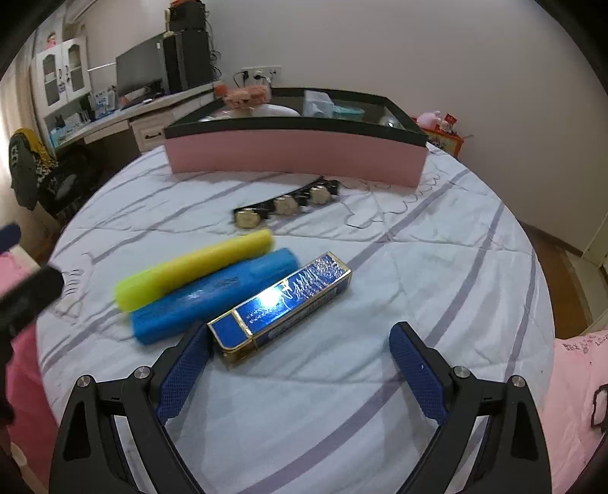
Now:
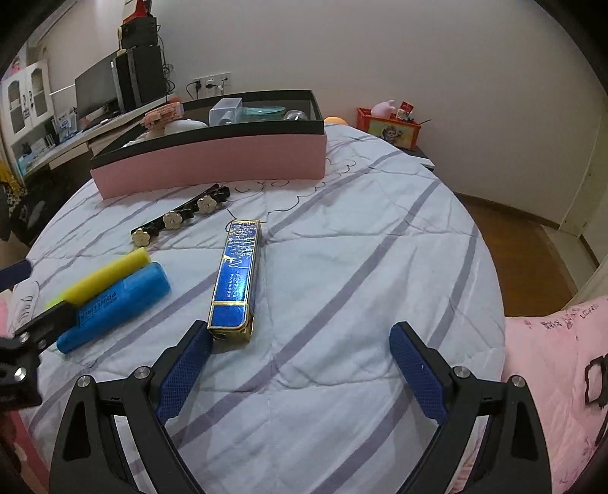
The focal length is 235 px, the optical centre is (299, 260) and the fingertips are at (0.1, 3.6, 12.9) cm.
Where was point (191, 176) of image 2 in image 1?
[284, 163]
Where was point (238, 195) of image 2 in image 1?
[346, 191]
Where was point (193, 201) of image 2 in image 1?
[305, 190]
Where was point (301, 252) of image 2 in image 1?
[423, 253]
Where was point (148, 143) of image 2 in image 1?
[235, 121]
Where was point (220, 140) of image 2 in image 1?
[316, 131]
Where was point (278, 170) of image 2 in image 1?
[376, 172]
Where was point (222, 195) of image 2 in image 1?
[334, 188]
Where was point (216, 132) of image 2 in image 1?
[313, 124]
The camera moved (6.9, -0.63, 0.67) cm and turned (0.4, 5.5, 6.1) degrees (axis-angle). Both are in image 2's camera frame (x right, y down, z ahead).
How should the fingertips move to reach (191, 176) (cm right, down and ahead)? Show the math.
Match in image 1: (284, 163)
Lens distortion: too large to triangulate
Depth ≈ 20.9 cm
Right of the camera ≈ -10.9 cm
Down from the camera ≈ -8.4 cm
From the fingertips = (right, down, depth) − fingertips = (-10.9, -8.4, 20.9) − (0.1, 3.6, 12.9) = (-11.0, -12.0, 8.0) cm
Between the fingers? no
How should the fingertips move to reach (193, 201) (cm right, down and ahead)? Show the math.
Match in image 1: (305, 190)
Lens distortion: too large to triangulate
Depth ≈ 17.6 cm
Right of the camera ≈ -8.7 cm
Down from the camera ≈ -4.8 cm
From the fingertips = (right, down, depth) − fingertips = (-8.7, -4.8, 17.6) − (0.1, 3.6, 12.9) = (-8.8, -8.4, 4.7) cm
Between the fingers? no
